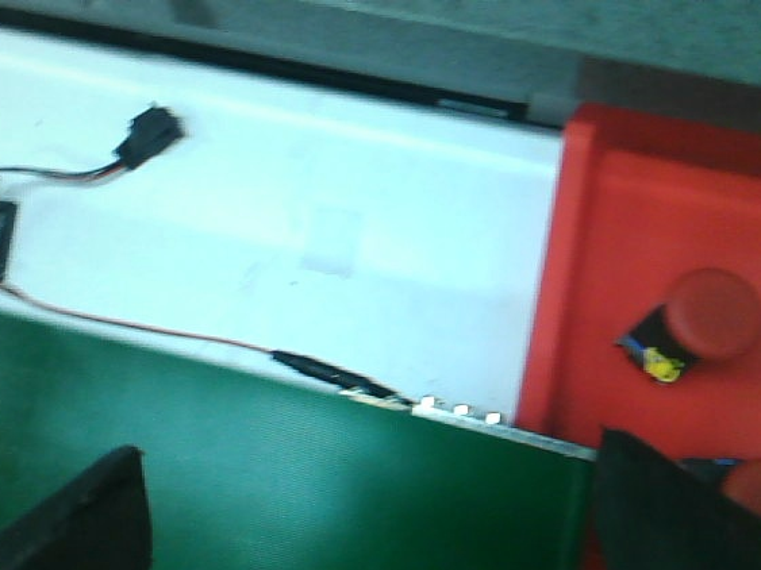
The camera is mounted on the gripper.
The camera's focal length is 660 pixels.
<question>position of the red button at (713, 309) wrt camera, x right, y down, z forward, units m?</question>
<answer>[0.139, 0.001, 0.269]</answer>
